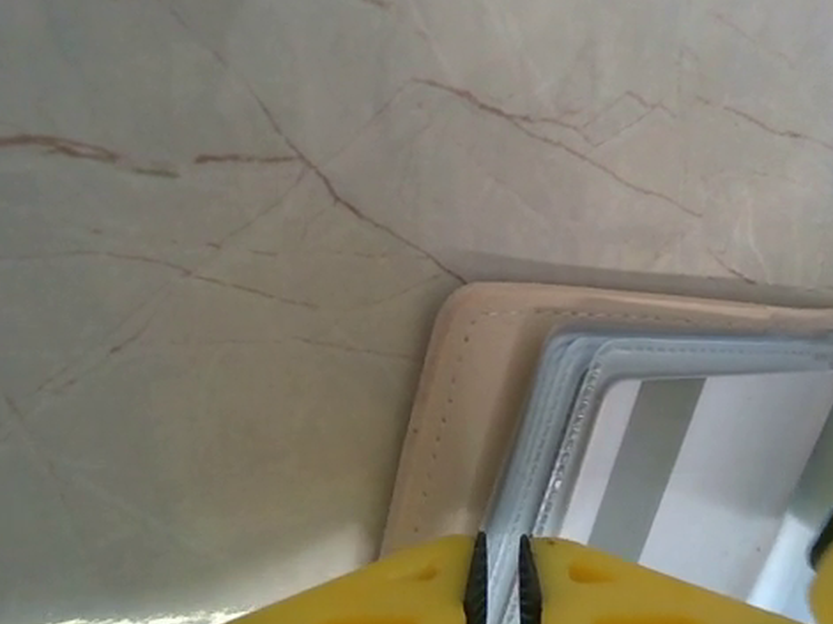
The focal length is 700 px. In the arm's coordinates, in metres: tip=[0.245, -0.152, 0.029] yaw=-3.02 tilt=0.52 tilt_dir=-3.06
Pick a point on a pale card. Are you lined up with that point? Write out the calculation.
Pale card: pixel (722, 449)
Going straight down, the gripper lands at: (479, 537)
Offset right in the image ≈ 0.042 m
Offset up in the image ≈ 0.002 m
Image right, in the arm's axes = (cos(yaw), sin(yaw)) = (cos(-3.02), sin(-3.02)) = (-0.993, -0.121)
Image up, in the arm's axes = (-sin(yaw), cos(yaw)) = (0.121, -0.993)
Move = offset right * image right + offset up * image up = 0.042 * (-0.993, -0.121) + 0.002 * (0.121, -0.993) = (-0.041, -0.007) m
New position = tip + move = (0.245, -0.152) + (-0.041, -0.007) = (0.204, -0.159) m
Distance to move = sqrt((-0.041)^2 + (-0.007)^2) = 0.042 m
Lined up (within 0.02 m)? 0.042 >= 0.02, so no
